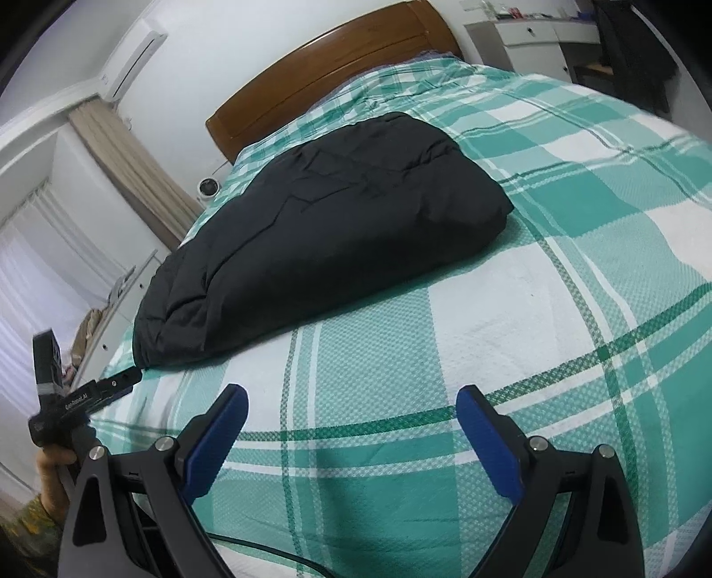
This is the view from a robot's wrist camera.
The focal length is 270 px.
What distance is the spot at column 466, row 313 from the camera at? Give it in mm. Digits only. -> 136
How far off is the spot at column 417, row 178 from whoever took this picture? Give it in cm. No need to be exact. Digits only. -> 17
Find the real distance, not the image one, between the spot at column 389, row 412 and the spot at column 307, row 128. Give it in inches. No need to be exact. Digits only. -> 60
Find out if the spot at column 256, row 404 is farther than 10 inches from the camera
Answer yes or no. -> no
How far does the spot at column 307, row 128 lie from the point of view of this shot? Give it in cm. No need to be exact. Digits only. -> 123
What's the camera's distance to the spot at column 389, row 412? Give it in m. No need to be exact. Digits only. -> 0.13
